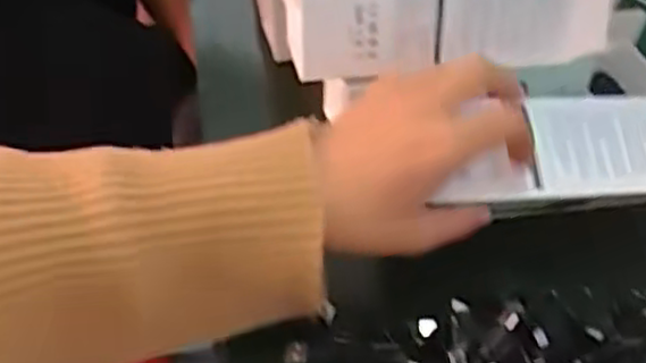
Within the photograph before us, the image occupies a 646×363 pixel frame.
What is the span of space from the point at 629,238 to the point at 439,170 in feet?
0.516

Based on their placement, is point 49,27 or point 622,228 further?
point 49,27

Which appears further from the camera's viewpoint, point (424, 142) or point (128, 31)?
point (128, 31)

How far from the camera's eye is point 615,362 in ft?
1.277

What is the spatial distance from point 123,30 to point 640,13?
64.0 cm

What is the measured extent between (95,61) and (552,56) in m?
0.687

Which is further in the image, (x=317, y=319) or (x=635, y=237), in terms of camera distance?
(x=635, y=237)

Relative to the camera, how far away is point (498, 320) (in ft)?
1.250

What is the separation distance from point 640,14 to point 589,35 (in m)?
0.106

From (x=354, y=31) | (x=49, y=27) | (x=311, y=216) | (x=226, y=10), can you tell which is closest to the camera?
(x=311, y=216)

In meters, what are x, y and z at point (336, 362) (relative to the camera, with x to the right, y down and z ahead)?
(0.007, 0.088, 0.398)

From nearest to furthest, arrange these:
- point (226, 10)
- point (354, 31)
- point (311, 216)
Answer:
point (311, 216), point (354, 31), point (226, 10)

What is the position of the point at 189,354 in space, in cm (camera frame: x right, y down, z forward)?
(-20.6, 26.7, 126.4)

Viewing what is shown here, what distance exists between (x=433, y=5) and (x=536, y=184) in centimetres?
12.0

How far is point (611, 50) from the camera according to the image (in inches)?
19.82

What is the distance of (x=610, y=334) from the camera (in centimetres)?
39.6

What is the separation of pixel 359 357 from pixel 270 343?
1.75 inches

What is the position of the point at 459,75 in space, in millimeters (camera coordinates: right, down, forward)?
(67, -52, 397)

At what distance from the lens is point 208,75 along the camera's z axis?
0.716m

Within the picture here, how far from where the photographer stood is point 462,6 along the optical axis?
0.467m

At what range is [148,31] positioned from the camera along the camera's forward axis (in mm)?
997

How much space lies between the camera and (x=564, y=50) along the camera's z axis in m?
0.500

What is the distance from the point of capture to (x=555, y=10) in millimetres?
485
